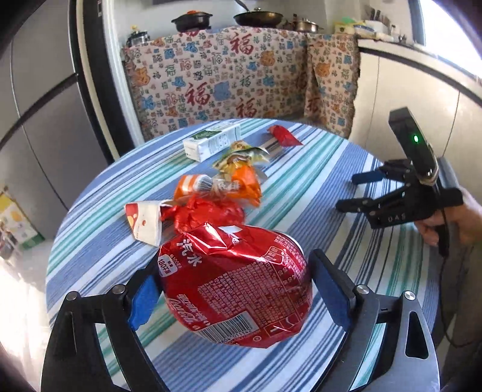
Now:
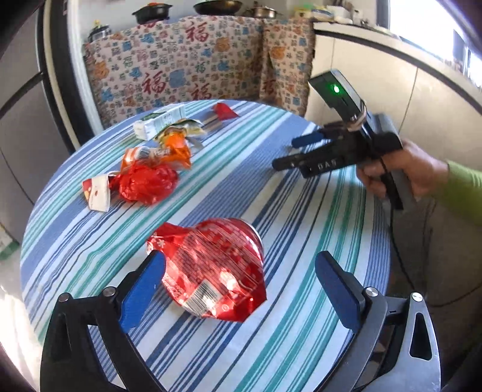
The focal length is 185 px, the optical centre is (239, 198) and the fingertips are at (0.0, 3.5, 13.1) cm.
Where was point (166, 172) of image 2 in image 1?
[234, 212]
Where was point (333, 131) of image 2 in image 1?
[397, 173]
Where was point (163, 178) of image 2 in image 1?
[231, 219]
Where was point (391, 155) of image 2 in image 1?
[452, 208]
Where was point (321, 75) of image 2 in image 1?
[402, 120]
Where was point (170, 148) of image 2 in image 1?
[240, 183]
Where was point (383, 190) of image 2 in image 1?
[435, 239]
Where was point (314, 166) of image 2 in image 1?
[384, 217]
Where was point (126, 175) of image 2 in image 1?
[184, 209]
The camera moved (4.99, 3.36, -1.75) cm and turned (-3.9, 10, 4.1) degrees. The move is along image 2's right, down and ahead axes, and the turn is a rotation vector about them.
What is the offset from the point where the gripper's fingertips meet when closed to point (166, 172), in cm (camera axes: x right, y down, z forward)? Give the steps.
Match in image 1: (234, 212)
Lens distortion: too large to triangulate
Estimated depth: about 21.1 cm
Right of the camera: about -8.8 cm
Down from the camera: about -3.1 cm
From the fingertips = (right, down, depth) - fingertips = (-8.8, -3.1, 21.1) - (0.0, 3.5, 13.1) = (-8.8, -6.6, 8.0) cm
Between the fingers? no
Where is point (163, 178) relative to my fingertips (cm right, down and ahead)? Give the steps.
Match in image 1: (231, 219)
Lens distortion: too large to triangulate
Estimated depth: about 20.7 cm
Right of the camera: about -9.0 cm
Down from the camera: about -2.3 cm
From the fingertips = (right, down, depth) - fingertips = (-9.0, -2.3, 20.7) - (0.0, 3.5, 13.1) = (-9.0, -5.8, 7.6) cm
Between the fingers? no
